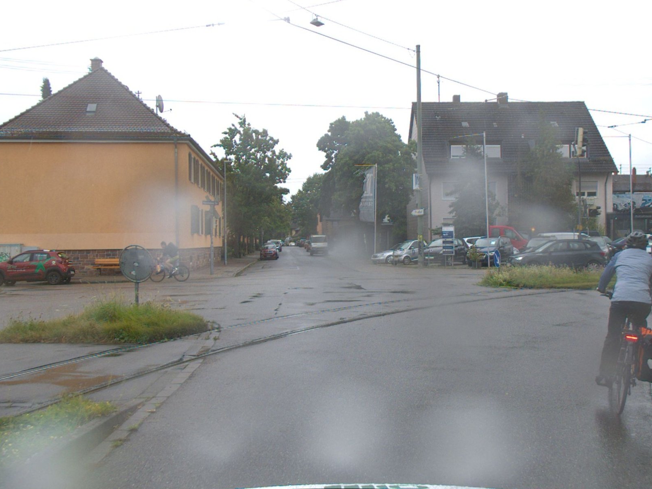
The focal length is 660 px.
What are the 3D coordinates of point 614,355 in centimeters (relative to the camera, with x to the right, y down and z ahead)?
(281, 103, 635)

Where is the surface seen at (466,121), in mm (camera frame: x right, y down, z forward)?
(12807, -10636, 59452)

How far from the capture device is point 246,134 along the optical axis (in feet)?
192

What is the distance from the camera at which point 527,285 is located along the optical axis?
21.2 metres

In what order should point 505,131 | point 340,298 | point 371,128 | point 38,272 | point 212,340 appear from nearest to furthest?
point 212,340, point 340,298, point 38,272, point 371,128, point 505,131

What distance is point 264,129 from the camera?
58186mm

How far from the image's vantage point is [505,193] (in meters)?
55.3

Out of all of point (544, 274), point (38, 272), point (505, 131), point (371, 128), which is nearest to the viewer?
point (544, 274)

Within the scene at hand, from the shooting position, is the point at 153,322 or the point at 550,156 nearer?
the point at 153,322

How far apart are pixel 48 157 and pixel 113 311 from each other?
84.3 feet

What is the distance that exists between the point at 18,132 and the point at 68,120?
2.45m

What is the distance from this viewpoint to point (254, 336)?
10.9 m

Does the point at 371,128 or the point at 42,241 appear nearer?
the point at 42,241

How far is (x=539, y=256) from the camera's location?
1068 inches

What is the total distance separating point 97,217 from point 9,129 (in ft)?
20.1

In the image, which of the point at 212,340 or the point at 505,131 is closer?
the point at 212,340

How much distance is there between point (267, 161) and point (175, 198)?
25770mm

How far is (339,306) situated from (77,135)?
2353cm

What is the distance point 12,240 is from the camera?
33.9 m

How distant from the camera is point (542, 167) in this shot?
52578 millimetres

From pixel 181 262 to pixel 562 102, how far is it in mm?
45326

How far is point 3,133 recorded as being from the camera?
3384 cm

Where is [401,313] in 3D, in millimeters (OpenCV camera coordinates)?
(1616, 1405, 14077)
